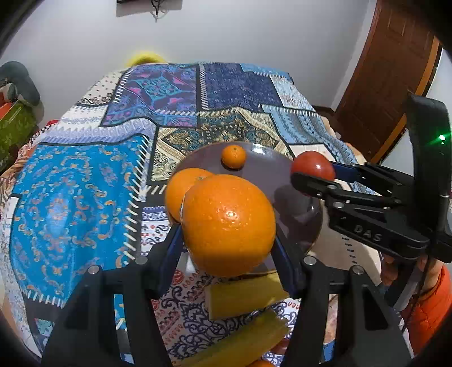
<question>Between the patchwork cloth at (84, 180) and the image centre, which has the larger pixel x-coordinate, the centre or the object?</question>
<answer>The centre</answer>
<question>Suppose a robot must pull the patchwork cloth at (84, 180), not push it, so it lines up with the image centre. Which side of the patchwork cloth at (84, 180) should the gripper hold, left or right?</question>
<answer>Right</answer>
